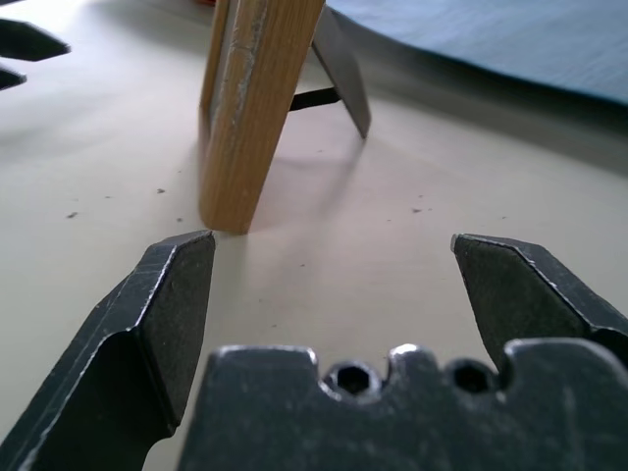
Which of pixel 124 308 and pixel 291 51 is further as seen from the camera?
pixel 291 51

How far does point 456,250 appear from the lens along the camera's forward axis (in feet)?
0.34

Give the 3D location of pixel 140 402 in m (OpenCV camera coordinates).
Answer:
(-0.027, 0.027, 0.062)

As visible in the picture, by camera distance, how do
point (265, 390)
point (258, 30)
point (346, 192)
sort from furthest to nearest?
point (346, 192) > point (258, 30) > point (265, 390)

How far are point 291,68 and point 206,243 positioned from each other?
0.08 meters

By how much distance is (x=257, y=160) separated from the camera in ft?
0.53

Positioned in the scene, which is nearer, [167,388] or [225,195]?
[167,388]

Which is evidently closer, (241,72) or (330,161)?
(241,72)

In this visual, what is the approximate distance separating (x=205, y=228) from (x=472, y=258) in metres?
0.13

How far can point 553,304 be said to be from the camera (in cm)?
6.5

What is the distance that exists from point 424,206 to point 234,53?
11.5 cm

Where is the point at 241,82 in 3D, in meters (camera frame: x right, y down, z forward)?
(-0.025, -0.057, 0.143)

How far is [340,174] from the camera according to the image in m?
0.21

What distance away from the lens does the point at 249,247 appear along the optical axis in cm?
17.8

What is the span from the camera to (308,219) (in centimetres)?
18.9

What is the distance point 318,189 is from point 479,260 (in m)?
0.12

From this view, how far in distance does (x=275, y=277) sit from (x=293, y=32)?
0.09 metres

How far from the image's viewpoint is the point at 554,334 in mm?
65

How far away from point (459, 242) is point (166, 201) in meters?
0.15

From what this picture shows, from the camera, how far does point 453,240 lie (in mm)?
106

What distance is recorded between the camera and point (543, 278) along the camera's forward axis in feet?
0.22

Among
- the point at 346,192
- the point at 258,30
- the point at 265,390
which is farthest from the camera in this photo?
the point at 346,192

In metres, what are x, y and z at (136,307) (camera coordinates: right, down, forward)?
(-0.027, 0.012, 0.061)
